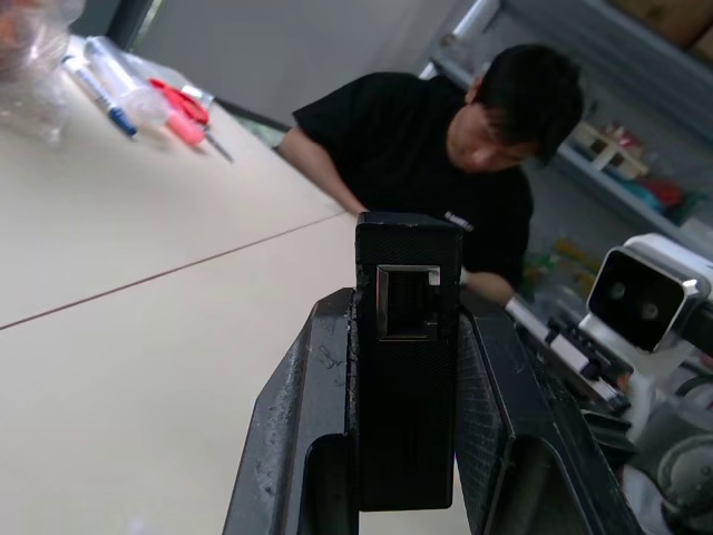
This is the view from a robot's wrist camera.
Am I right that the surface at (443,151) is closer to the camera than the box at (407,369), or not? no
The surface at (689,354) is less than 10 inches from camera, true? yes
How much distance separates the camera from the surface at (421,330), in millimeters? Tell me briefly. The surface at (421,330) is at a depth of 86 millimeters.
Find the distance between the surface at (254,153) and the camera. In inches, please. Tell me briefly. The surface at (254,153) appears at a camera distance of 24.7 inches.
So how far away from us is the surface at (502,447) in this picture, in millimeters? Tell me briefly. In this image, the depth of the surface at (502,447) is roughly 61 millimeters.
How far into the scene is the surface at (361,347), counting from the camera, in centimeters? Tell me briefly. Relative to the camera, the surface at (361,347) sits at a depth of 8.5 centimeters.
